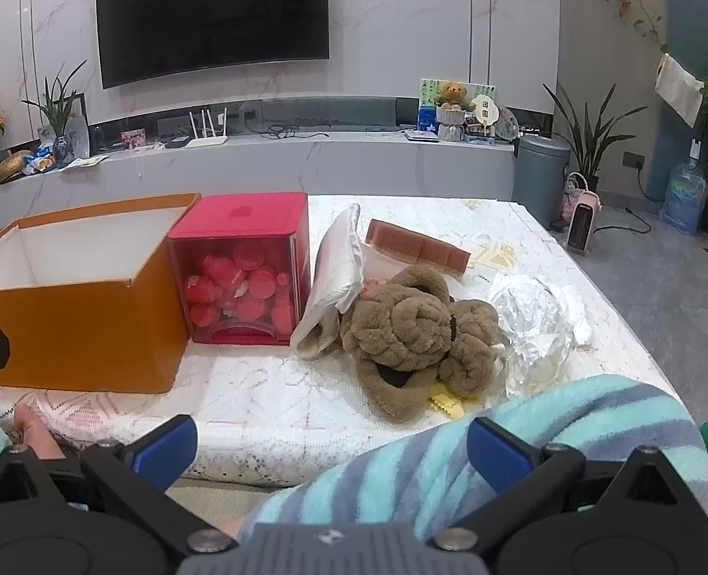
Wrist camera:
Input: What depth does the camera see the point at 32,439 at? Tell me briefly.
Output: The point at 32,439 is at a depth of 0.261 metres.
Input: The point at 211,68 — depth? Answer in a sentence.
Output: From the lens, the point at 211,68 is about 1.714 metres away.
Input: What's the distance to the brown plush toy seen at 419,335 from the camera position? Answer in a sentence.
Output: The distance between the lens and the brown plush toy seen at 419,335 is 0.312 metres.
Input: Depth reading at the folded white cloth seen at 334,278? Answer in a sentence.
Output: In this image, the depth of the folded white cloth seen at 334,278 is roughly 0.337 metres.
